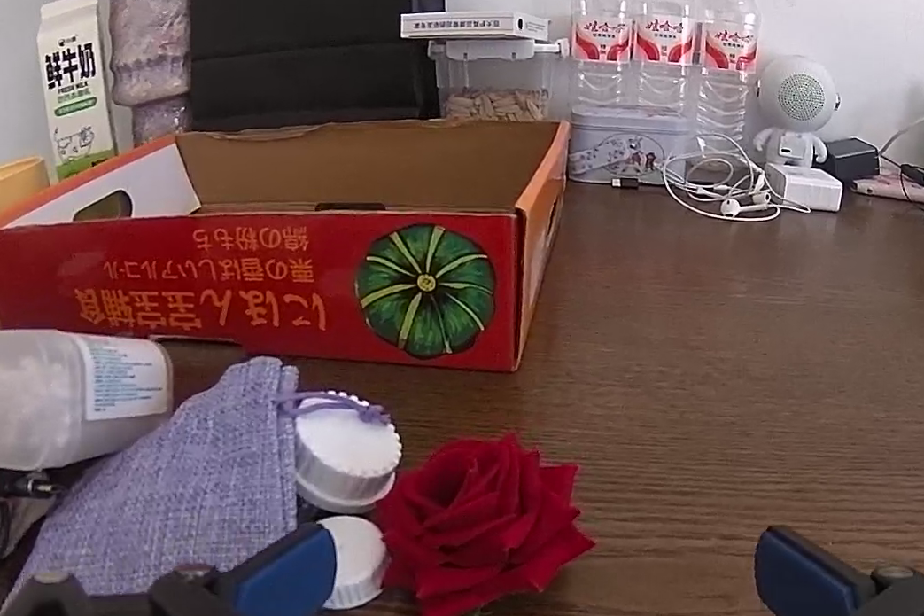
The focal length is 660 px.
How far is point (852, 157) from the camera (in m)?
0.60
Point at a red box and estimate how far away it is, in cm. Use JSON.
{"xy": [397, 241], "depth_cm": 25.2}
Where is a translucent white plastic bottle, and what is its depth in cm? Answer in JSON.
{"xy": [599, 1], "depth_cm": 58.1}
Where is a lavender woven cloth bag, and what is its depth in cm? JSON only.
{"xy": [205, 488], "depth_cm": 16.8}
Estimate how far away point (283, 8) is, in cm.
52.8
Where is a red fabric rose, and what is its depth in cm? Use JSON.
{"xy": [476, 525], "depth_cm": 16.4}
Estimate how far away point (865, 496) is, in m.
0.22
